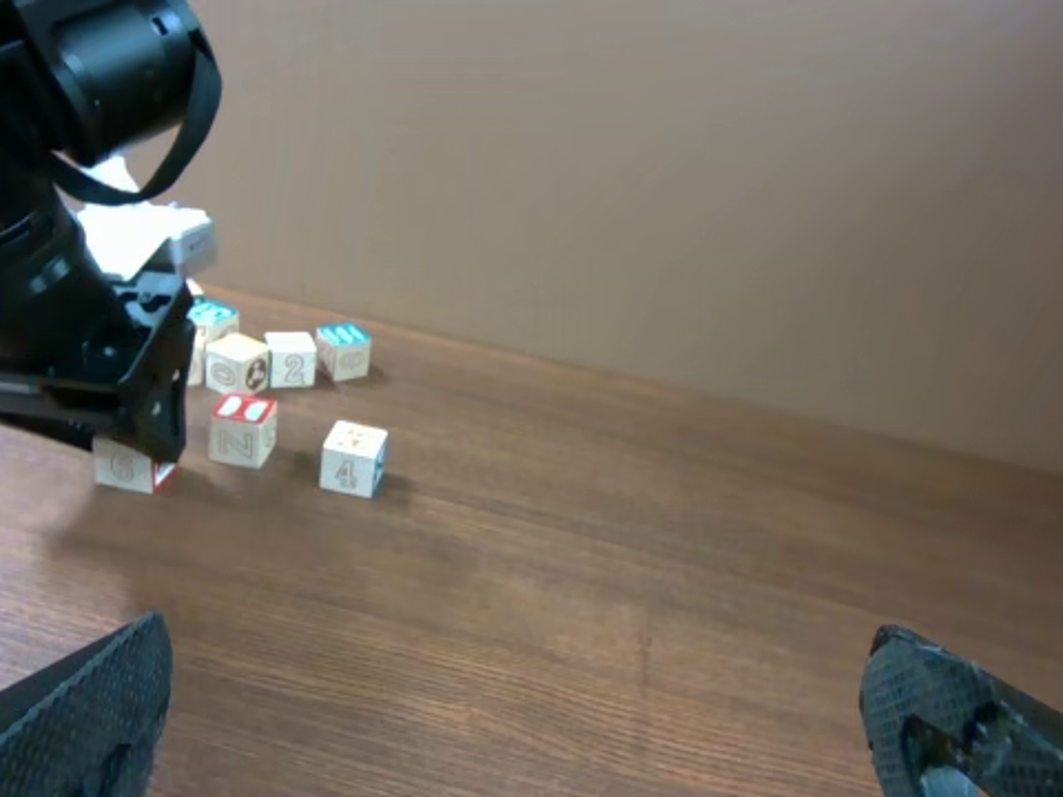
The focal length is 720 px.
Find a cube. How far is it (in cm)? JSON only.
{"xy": [355, 446], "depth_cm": 39.8}
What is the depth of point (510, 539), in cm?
40.1
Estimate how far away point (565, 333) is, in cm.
62.5
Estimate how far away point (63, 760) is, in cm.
7.3
